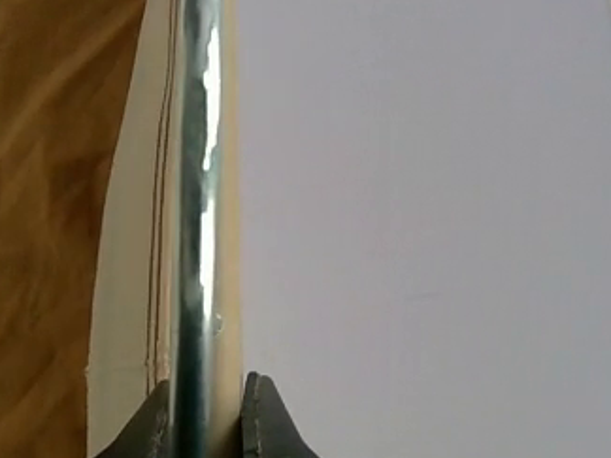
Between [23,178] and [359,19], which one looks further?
[359,19]

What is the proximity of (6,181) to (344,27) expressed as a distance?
0.438 meters

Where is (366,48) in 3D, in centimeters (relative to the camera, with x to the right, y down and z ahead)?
(4.6, -13.9, 59.9)

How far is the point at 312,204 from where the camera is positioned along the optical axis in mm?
614

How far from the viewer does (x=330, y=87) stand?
23.88 inches

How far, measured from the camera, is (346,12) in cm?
60.1

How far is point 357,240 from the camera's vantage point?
23.91 inches

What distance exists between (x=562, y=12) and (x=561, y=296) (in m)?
0.207

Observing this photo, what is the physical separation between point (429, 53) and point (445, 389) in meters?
0.261

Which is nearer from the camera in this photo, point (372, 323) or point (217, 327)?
point (217, 327)

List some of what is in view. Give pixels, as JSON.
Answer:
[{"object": "hanger", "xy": [200, 178]}]

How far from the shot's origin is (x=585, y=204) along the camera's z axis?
22.33 inches

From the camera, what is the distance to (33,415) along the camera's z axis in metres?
0.175

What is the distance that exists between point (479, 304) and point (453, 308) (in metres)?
0.020

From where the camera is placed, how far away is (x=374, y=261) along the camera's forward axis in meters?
0.605

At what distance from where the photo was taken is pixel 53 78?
214 millimetres

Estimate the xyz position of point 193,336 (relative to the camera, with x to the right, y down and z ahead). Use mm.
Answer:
(-18, 17, 117)

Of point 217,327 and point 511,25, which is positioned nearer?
point 217,327
